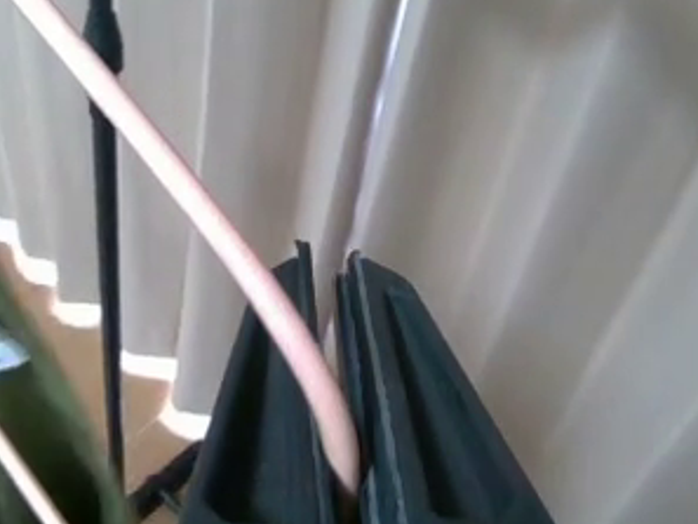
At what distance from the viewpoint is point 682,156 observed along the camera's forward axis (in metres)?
0.588

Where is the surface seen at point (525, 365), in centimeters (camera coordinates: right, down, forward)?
(17.5, 10.5, 78.6)

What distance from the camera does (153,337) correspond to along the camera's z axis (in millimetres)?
1190

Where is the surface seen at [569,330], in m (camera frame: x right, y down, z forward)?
(0.202, 0.065, 0.730)

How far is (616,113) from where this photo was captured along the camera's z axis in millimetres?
597

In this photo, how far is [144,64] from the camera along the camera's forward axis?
86.2 centimetres

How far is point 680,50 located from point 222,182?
1.714 ft

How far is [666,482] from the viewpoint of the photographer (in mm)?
748

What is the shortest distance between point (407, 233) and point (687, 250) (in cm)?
26.5

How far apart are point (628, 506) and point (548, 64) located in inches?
17.93

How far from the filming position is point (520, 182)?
674mm

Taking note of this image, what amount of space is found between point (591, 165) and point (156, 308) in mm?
716

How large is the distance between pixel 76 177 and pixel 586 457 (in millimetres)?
774

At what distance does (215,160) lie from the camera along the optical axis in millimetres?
886

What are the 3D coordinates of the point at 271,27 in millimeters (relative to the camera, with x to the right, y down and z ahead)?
(-77, -226, 752)

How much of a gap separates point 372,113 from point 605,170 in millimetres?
213

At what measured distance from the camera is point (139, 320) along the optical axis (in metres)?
1.190

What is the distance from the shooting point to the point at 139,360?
1.269 meters
